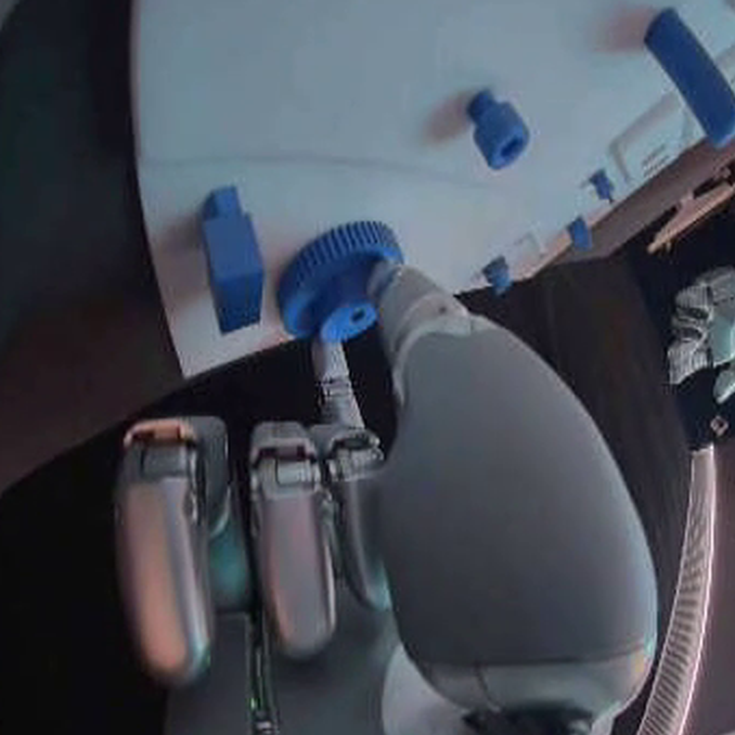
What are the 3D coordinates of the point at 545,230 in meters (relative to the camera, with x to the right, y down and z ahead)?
(0.157, -0.102, 0.222)

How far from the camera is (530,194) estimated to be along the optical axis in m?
0.153

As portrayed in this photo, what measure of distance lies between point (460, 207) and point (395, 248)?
0.046 meters

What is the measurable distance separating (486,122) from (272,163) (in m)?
0.058

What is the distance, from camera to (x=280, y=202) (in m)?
0.088

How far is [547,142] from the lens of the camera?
110mm

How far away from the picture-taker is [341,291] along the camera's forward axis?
12.5cm

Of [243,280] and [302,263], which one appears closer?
[243,280]

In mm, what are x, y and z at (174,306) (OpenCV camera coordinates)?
(-75, -19, 100)

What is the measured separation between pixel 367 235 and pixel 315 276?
25 millimetres

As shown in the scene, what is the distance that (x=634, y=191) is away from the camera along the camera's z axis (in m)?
0.219

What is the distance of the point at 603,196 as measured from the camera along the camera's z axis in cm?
15.8

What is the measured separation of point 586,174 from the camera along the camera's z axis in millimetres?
153

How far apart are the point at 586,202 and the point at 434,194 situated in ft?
0.621

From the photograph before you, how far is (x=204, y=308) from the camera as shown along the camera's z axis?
0.113 meters

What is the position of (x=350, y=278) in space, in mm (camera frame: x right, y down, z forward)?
(-8, -30, 124)

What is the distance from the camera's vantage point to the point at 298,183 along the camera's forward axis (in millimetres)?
84

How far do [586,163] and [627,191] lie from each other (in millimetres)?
160

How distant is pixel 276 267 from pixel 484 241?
5.79 inches

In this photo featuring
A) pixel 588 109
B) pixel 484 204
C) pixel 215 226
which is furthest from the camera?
pixel 484 204

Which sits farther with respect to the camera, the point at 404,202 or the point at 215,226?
the point at 404,202

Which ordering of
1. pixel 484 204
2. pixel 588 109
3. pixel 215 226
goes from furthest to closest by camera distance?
pixel 484 204
pixel 588 109
pixel 215 226

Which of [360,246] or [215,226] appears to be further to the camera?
[360,246]
